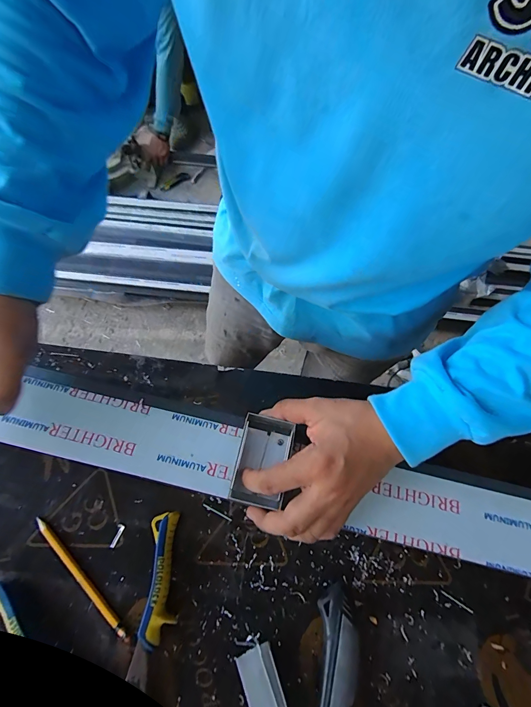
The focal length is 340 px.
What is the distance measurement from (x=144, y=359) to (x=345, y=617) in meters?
0.34

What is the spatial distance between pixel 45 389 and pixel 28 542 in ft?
0.51

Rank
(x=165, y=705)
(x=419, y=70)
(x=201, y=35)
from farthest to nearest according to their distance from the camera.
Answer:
(x=165, y=705) → (x=201, y=35) → (x=419, y=70)

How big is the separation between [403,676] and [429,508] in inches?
6.11

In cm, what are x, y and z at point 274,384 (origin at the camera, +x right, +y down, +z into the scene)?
(1.1, 3.9, 42.1)

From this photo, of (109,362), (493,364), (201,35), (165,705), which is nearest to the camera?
(201,35)

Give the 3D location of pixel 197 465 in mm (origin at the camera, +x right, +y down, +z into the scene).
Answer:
(-62, 103, 314)

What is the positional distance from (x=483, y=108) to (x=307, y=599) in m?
0.40

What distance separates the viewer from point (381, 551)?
0.35m

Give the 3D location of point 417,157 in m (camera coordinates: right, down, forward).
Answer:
(0.087, -0.113, 0.196)

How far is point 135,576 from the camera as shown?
335 millimetres

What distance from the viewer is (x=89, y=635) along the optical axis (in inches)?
12.39

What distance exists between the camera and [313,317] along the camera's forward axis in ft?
1.41

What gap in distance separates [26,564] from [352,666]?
317mm

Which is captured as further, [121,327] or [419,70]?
[121,327]

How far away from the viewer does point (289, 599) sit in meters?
0.33

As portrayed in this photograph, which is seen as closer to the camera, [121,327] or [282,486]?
[282,486]

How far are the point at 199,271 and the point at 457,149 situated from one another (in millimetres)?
1138

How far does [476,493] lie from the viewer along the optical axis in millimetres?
318

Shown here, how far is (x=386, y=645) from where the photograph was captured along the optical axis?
32.1 cm

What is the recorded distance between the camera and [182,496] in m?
0.36

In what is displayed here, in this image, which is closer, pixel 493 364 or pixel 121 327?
pixel 493 364

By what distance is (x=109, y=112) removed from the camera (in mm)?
294
